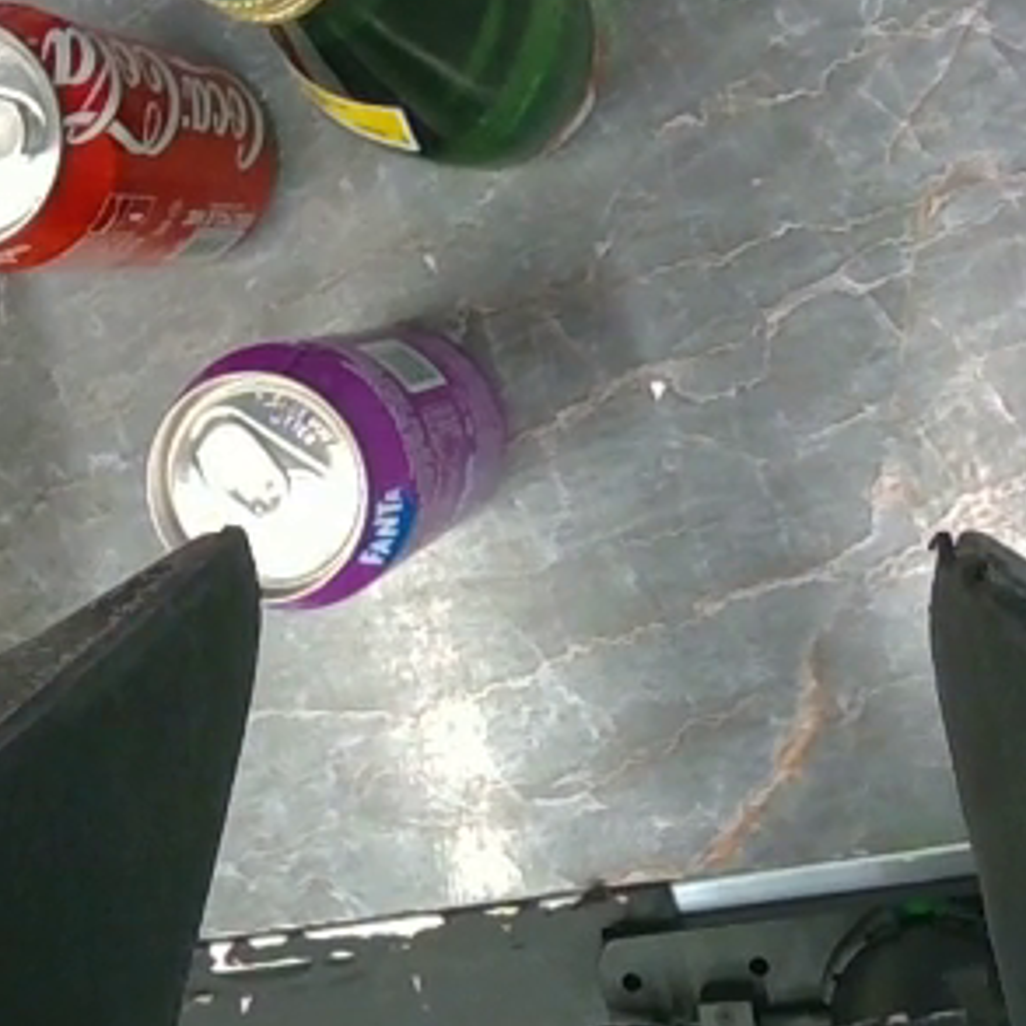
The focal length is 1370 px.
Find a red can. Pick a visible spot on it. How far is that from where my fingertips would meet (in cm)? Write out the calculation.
Where the fingertips would meet: pixel (588, 579), depth ≈ 14.9 cm
Red can: pixel (26, 138), depth ≈ 31.4 cm
Ahead = object depth - fingertip depth = 31.4 - 14.9 = 16.5 cm
Right of the fingertips ≈ -13.2 cm
Down from the fingertips ≈ -8.3 cm
Distance = sqrt(ahead^2 + right^2 + down^2) = sqrt(16.5^2 + (-13.2)^2 + (-8.3)^2) = 22.7 cm
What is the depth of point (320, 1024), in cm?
45.4
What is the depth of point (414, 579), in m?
0.431
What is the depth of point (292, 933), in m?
0.454
